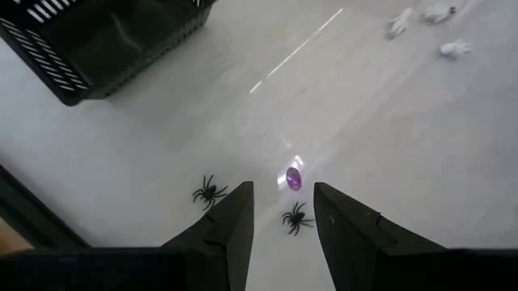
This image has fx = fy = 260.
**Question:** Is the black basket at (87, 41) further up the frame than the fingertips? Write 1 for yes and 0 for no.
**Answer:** 1.

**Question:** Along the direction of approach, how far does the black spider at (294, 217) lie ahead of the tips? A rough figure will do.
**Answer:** Around 132 millimetres to go.

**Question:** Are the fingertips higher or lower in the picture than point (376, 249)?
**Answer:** In the picture, the fingertips appear higher than point (376, 249).

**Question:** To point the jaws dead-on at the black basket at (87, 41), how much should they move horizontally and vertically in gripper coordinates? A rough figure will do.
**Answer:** Move the gripper 176 millimetres left and 67 millimetres up.

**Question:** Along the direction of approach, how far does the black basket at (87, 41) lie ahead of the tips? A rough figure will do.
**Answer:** Around 168 millimetres to go.

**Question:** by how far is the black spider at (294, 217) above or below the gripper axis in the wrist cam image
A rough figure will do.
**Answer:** Looks like 102 millimetres down.

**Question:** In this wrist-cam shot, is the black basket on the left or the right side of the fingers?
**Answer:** Left for the black basket.

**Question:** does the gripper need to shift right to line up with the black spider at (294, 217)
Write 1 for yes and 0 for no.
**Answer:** 1

